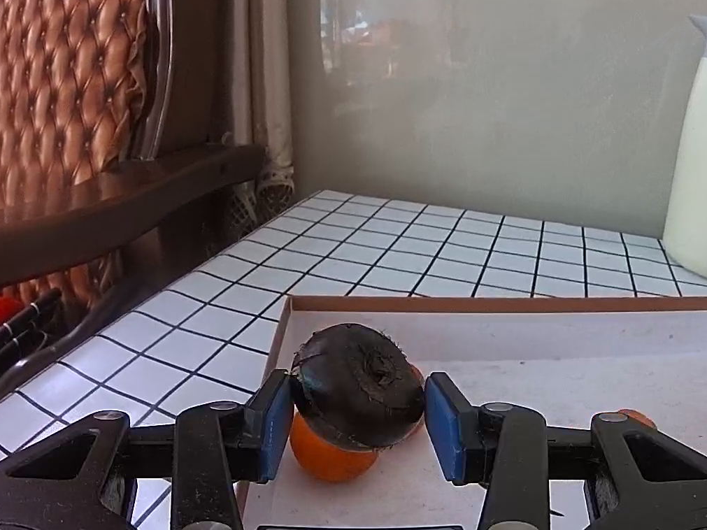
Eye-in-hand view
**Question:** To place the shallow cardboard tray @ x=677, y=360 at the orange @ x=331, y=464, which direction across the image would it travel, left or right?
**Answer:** Left.

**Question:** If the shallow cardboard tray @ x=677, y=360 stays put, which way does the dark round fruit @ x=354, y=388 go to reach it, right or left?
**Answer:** Right.

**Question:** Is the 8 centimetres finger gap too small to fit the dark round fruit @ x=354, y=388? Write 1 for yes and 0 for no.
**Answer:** 0

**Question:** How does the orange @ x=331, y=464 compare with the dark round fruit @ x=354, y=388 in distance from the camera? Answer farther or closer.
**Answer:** Farther.

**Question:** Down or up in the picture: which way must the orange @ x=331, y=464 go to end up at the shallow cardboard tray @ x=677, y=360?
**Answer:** Up.

